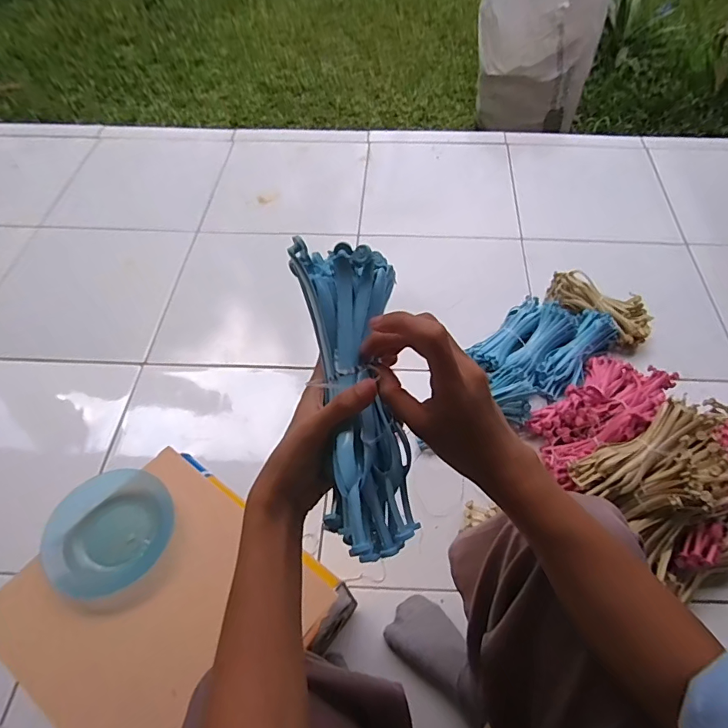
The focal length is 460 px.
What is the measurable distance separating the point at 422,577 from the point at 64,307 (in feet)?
3.14

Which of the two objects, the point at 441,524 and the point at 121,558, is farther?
the point at 441,524

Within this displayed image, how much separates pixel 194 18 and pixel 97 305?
182.0cm

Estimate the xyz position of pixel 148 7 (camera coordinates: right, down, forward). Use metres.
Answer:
(-0.965, -1.608, 2.242)

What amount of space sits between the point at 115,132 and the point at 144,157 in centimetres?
12.8

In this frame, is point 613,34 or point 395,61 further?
point 395,61

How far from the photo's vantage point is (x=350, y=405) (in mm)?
281

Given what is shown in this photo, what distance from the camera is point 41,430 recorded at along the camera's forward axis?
39.08 inches

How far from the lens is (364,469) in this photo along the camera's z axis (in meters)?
0.28

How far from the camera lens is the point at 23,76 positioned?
193.6 cm

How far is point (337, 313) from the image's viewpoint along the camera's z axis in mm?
320

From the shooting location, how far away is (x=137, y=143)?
1.35 metres

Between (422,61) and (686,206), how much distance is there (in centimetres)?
127.0

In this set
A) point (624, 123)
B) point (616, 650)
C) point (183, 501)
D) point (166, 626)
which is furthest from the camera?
point (624, 123)

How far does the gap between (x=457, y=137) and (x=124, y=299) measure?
975 millimetres

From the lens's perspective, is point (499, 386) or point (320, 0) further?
point (320, 0)

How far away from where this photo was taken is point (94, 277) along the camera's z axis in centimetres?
110.3

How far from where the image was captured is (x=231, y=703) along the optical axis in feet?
0.78

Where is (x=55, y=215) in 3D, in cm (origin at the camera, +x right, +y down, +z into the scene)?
(-75.6, -36.1, 120.8)

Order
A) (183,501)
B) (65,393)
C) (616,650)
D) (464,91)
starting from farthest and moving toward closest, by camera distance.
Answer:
(464,91) → (65,393) → (183,501) → (616,650)

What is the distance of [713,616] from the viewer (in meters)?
0.62

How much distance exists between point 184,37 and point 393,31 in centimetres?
91.6

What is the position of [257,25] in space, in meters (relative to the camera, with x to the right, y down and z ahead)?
(-0.474, -1.537, 2.219)
